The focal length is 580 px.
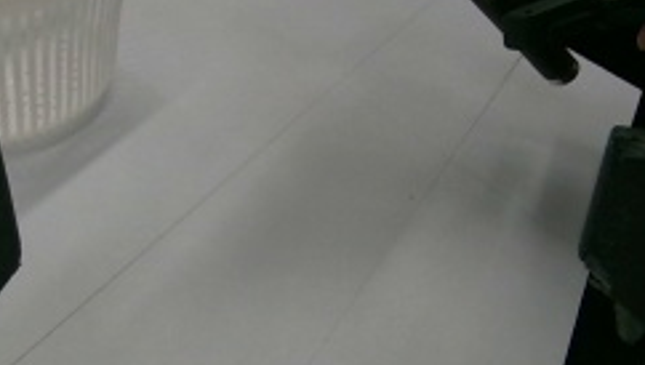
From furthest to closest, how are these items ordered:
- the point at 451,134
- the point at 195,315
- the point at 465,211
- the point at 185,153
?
the point at 451,134 > the point at 465,211 > the point at 185,153 > the point at 195,315

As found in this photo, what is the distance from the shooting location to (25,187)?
263 mm

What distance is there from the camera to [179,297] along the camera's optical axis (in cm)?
25.7

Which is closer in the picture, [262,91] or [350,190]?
[350,190]

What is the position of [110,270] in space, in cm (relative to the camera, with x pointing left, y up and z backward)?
(9.6, -4.0, -25.2)

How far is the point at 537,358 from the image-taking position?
31.3cm

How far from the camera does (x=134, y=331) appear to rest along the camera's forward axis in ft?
0.783

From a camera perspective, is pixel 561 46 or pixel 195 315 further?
pixel 561 46

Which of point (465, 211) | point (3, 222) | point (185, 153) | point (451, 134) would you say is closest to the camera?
point (3, 222)

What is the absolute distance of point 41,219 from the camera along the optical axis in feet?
0.838

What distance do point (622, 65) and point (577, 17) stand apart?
0.349 meters

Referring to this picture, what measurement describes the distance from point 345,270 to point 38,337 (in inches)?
5.95

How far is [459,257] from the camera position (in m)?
0.341

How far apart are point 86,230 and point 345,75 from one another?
0.223m

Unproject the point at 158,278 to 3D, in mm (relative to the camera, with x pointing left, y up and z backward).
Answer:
(76, -44, -259)

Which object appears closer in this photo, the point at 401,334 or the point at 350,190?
the point at 401,334

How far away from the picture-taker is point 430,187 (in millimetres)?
372

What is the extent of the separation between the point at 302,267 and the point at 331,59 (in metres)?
0.185

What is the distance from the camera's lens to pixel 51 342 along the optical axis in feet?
0.728

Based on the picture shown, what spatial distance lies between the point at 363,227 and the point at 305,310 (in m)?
0.069

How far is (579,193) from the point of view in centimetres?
42.8

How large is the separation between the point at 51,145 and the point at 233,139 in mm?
100

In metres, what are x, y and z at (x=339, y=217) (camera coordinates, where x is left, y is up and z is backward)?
(-0.009, -0.019, -0.326)
